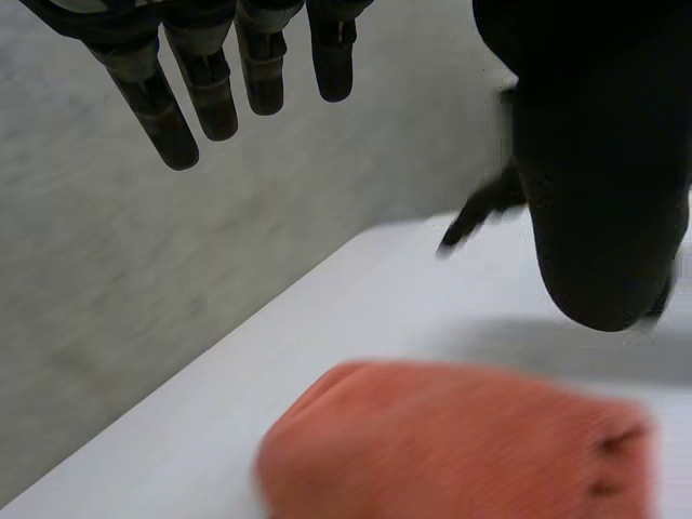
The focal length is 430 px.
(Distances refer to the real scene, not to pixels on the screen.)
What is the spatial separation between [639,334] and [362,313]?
324mm

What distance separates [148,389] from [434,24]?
1.254 m

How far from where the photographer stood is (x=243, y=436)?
0.432 meters

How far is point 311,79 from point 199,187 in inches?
14.55

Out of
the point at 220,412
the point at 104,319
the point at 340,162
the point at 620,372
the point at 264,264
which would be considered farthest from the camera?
the point at 340,162

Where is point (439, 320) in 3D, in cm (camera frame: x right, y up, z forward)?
(10.8, -6.7, 49.4)

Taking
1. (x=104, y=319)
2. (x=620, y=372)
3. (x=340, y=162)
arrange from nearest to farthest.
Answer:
(x=620, y=372) < (x=104, y=319) < (x=340, y=162)

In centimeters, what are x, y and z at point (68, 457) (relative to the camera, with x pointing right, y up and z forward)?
(-35.4, -24.8, 53.5)

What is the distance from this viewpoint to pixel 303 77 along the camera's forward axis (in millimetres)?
875

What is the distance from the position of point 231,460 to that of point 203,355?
29.4 cm

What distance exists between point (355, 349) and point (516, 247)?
0.271 m

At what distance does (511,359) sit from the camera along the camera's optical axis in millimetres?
391

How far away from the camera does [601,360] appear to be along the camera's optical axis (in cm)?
34.8

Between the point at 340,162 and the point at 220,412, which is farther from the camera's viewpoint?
the point at 340,162

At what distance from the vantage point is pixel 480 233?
2.252ft

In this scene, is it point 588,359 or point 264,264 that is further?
point 264,264

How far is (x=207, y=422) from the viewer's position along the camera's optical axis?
0.482 meters

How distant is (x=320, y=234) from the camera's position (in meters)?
0.889

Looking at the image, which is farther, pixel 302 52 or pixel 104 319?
pixel 302 52

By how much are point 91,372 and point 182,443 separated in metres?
0.197

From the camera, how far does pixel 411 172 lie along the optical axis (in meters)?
1.149

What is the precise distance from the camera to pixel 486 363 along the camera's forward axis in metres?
0.400

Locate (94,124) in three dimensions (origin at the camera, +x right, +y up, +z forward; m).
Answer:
(-0.348, 0.191, 0.581)
